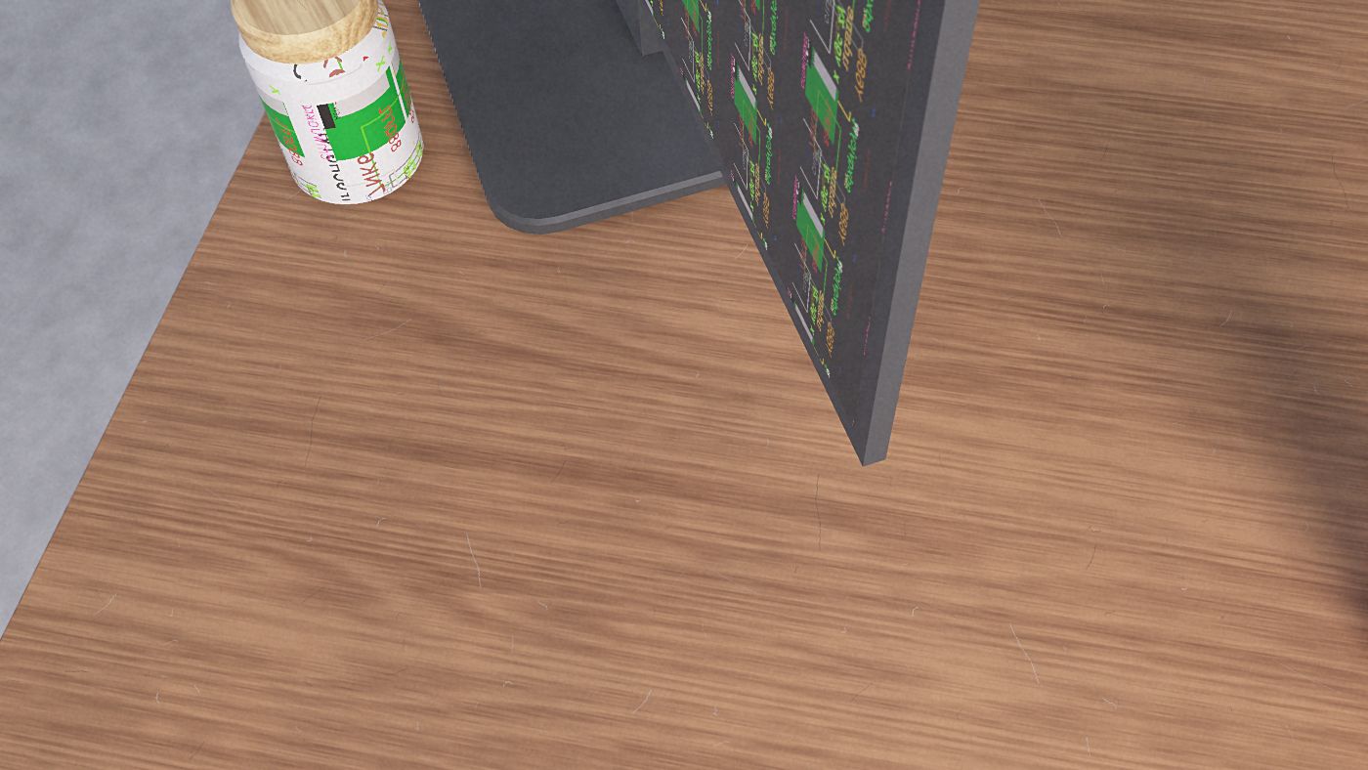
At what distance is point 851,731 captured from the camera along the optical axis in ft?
1.478

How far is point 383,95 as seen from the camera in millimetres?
542

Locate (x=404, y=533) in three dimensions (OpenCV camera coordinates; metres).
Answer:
(-0.106, 0.056, 0.497)

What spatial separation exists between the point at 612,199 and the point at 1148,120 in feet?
0.817

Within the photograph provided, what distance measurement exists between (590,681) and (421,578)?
7.6 centimetres

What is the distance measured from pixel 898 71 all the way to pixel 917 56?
12 mm

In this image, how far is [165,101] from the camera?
1.883m

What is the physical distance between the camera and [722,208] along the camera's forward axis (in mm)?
579

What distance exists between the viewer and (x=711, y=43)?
0.446m

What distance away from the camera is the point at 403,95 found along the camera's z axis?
1.832ft

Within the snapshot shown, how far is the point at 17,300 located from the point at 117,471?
1349mm

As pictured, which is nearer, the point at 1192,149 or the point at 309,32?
the point at 309,32

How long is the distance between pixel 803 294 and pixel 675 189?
0.537ft

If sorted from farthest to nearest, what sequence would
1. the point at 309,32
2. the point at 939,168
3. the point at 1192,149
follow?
the point at 1192,149 > the point at 309,32 > the point at 939,168

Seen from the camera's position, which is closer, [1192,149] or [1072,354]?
[1072,354]

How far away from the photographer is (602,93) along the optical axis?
1.986 ft

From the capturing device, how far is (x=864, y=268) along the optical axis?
1.178 feet

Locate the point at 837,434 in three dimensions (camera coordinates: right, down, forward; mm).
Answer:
(60, 19, 515)

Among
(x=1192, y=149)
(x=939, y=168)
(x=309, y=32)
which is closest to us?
(x=939, y=168)

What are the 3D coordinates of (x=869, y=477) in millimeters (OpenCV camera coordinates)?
(71, 35, 504)

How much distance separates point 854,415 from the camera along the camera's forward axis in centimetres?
41.1

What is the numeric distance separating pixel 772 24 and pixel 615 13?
277 mm
